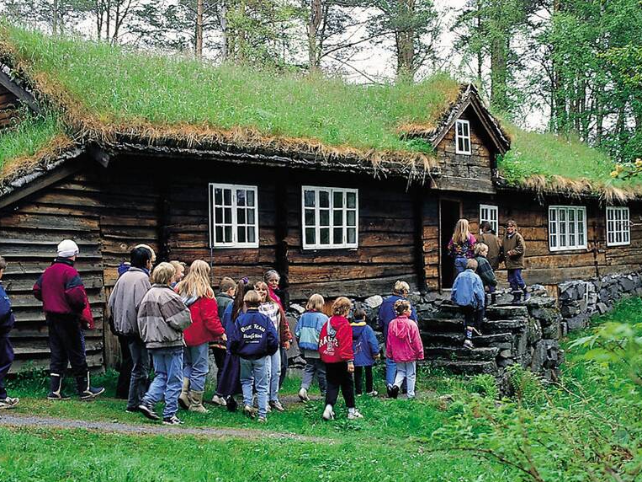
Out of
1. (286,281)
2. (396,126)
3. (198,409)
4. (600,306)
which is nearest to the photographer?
(198,409)

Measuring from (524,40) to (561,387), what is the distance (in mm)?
29983

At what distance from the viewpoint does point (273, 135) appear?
516 inches

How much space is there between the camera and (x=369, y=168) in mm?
14331

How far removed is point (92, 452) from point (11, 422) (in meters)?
1.53

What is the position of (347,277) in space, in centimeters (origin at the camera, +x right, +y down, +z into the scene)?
(52, 73, 1506)

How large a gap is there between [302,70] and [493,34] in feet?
32.7

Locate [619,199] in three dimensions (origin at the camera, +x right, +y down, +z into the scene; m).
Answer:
(9.07, -1.27, 23.11)

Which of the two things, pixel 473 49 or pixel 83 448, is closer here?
pixel 83 448

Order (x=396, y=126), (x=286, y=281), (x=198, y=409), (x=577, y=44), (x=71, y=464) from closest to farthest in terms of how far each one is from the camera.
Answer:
1. (x=71, y=464)
2. (x=198, y=409)
3. (x=286, y=281)
4. (x=396, y=126)
5. (x=577, y=44)

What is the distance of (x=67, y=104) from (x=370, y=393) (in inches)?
257

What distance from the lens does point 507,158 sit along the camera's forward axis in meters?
19.5

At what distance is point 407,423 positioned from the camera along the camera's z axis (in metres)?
10.5

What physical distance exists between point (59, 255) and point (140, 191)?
104 inches

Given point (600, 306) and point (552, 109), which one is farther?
point (552, 109)

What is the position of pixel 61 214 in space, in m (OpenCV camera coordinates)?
(-3.80, -0.39, 11.10)

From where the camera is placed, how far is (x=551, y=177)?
2018cm

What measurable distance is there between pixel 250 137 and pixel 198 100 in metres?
1.66

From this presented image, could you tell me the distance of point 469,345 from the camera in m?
13.8

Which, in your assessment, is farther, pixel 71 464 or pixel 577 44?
pixel 577 44

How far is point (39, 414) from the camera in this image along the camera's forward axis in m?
8.77

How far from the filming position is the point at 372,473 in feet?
25.4

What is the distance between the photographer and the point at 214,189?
1291 cm
